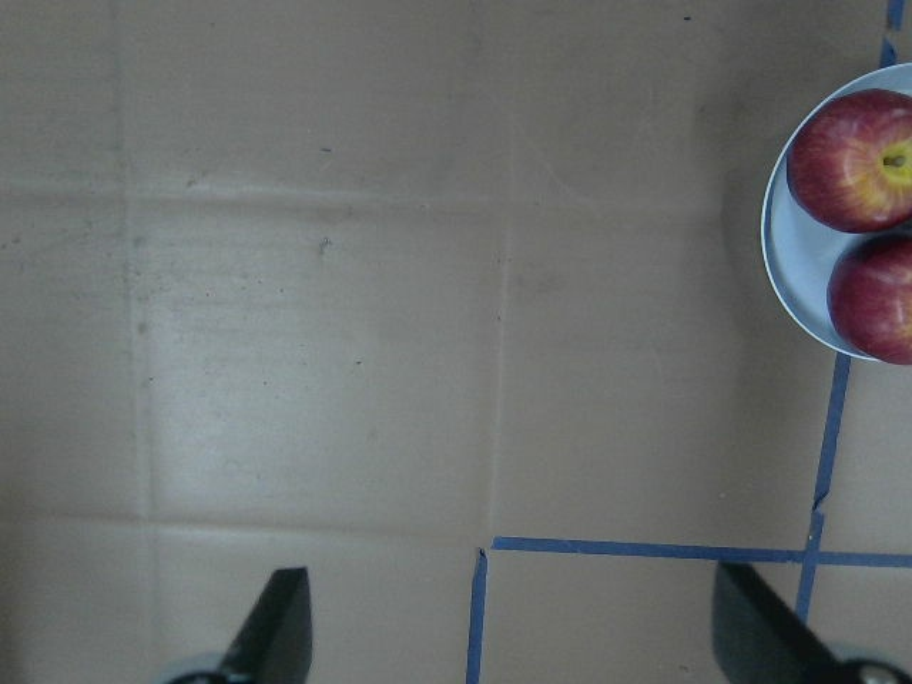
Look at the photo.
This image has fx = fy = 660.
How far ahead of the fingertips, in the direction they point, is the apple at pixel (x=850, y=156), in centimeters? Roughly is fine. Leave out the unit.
21
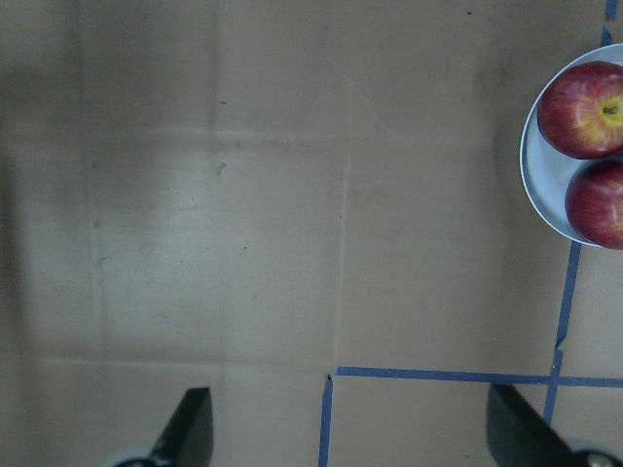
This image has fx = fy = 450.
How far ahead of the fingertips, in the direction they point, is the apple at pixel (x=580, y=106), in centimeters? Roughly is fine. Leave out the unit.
21
